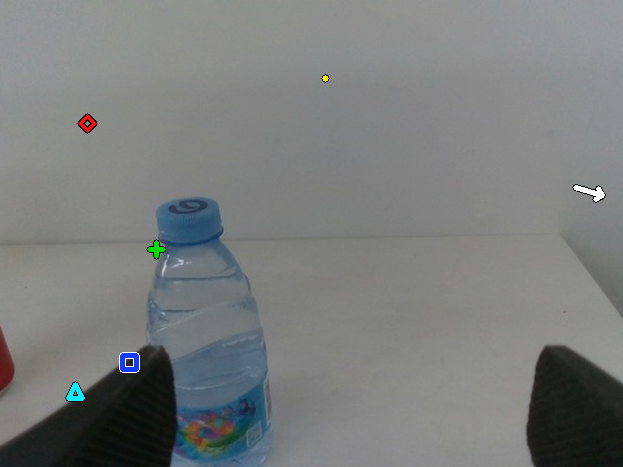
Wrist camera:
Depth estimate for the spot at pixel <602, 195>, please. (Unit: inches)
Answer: 24.9 inches
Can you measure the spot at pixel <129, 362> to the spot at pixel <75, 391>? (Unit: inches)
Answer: 14.2 inches
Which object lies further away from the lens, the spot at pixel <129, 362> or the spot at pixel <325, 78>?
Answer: the spot at pixel <325, 78>
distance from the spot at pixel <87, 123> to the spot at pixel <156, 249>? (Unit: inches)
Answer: 6.0 inches
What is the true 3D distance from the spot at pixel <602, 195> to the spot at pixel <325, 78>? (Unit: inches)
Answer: 12.7 inches
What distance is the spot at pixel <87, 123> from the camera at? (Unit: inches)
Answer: 24.5 inches
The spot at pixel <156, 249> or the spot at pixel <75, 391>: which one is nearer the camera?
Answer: the spot at pixel <75, 391>
